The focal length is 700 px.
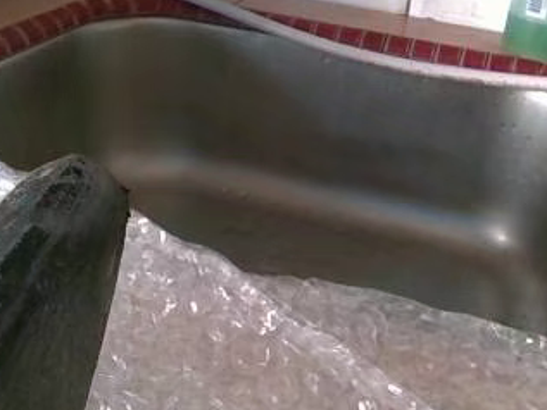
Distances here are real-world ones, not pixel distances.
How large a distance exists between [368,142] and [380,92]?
0.143 feet

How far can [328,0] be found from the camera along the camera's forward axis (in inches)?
23.43

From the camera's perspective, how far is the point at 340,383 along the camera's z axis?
0.170 meters

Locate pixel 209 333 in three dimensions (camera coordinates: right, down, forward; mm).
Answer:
(-16, 33, 181)

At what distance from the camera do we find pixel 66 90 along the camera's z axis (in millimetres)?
522

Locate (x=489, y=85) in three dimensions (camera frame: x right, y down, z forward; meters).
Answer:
(0.154, -0.086, 0.486)

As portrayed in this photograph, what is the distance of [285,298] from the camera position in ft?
0.643

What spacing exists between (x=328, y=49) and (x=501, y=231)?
7.53 inches

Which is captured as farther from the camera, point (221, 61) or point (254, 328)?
point (221, 61)

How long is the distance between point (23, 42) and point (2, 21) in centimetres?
2.3

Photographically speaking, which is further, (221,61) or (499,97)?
(221,61)

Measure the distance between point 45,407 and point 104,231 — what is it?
23 mm

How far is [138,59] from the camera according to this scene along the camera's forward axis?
0.557 metres

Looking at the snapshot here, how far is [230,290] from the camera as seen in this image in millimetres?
193

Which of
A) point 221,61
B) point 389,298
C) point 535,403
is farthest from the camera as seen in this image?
point 221,61

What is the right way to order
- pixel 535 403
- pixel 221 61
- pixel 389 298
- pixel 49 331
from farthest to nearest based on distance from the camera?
pixel 221 61
pixel 389 298
pixel 535 403
pixel 49 331

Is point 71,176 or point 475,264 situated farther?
point 475,264

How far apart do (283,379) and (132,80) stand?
0.432 metres

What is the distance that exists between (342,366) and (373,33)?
403 mm

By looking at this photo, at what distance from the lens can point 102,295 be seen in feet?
0.292

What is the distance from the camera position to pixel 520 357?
192 millimetres

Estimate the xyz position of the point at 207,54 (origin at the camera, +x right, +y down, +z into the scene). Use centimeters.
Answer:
(-5.3, -12.1, 55.3)

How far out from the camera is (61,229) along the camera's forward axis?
3.07 inches
